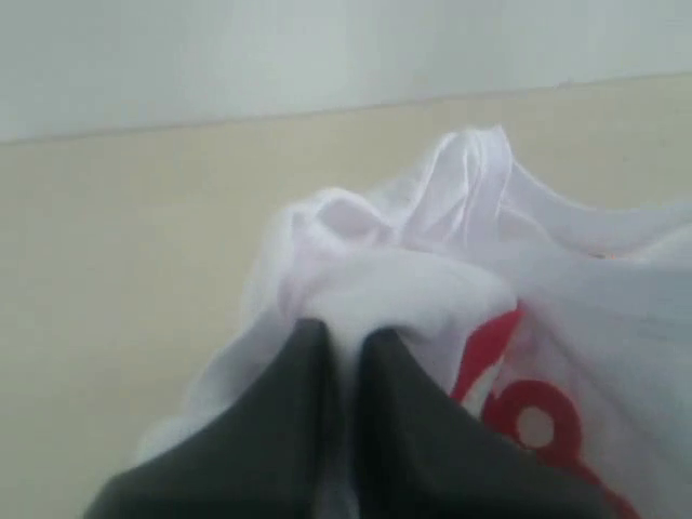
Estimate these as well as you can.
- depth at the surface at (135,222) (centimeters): 53.0
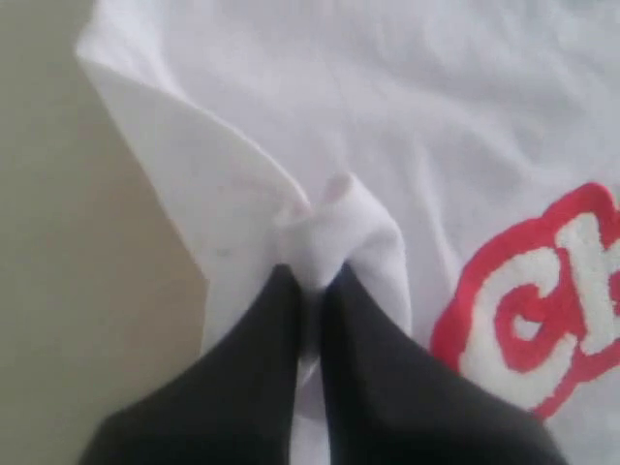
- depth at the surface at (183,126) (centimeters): 15.6
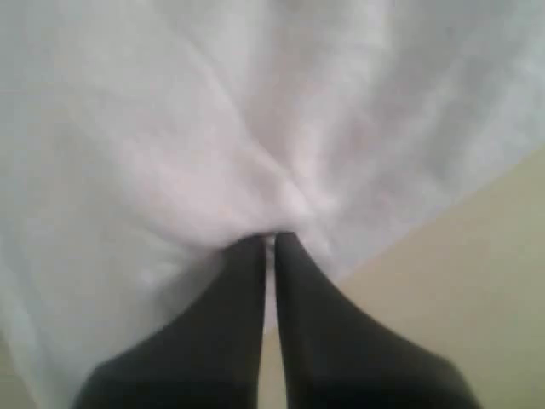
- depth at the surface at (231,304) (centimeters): 8.8
